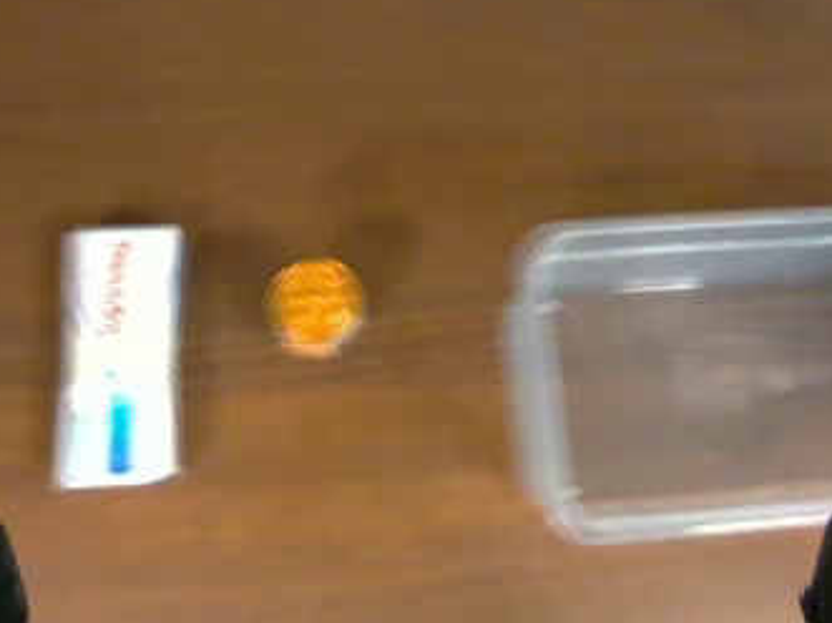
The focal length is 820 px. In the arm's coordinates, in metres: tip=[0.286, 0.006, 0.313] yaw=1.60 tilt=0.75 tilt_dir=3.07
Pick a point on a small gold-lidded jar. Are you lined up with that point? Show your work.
Small gold-lidded jar: pixel (312, 297)
Spot straight below the gripper: (356, 526)
Offset right in the image ≈ -0.025 m
Offset up in the image ≈ 0.102 m
Image right, in the arm's axes = (cos(yaw), sin(yaw)) = (cos(1.60), sin(1.60)) = (-0.029, 1.000)
Image up, in the arm's axes = (-sin(yaw), cos(yaw)) = (-1.000, -0.029)
Move = offset right · image right + offset up · image up = -0.025 · (-0.029, 1.000) + 0.102 · (-1.000, -0.029) = (-0.101, -0.028) m
New position = tip + move = (0.286, 0.006) + (-0.101, -0.028) = (0.185, -0.022) m
Length of the move = √((-0.101)² + (-0.028)²) = 0.105 m
Lined up (within 0.02 m)? 0.105 ≥ 0.02, so no
